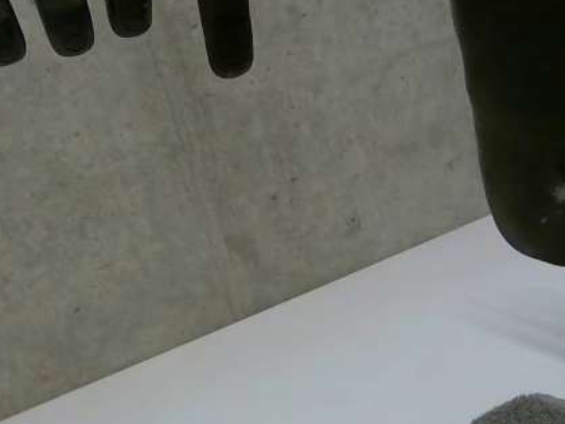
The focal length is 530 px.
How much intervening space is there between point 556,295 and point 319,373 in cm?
27.3

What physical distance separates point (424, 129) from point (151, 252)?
1.541ft

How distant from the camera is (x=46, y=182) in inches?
25.24

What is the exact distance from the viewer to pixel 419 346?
0.571 metres

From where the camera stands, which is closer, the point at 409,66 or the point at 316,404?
the point at 316,404

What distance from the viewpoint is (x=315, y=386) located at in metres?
0.546

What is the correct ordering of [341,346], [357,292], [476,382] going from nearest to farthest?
[476,382], [341,346], [357,292]

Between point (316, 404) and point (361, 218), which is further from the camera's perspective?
point (361, 218)

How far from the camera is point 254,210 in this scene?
0.759m

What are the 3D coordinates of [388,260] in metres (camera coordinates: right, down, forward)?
(0.162, 0.075, 0.841)

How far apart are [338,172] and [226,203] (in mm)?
181

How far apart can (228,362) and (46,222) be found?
288 mm

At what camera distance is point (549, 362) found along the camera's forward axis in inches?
19.32

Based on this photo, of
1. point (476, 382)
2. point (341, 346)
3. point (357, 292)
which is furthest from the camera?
point (357, 292)

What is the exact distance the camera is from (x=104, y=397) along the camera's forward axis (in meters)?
0.639

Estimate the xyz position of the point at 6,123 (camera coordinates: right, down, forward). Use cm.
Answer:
(-34.0, -11.0, 61.6)

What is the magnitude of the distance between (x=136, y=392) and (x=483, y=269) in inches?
18.46

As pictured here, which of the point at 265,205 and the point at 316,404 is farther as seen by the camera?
the point at 265,205

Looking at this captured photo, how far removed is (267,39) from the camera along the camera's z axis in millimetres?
742

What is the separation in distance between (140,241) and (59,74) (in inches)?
9.41

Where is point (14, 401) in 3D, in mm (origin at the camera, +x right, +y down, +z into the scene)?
(-345, 245, 650)

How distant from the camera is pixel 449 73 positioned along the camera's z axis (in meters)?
0.872

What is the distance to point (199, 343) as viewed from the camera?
0.722 metres
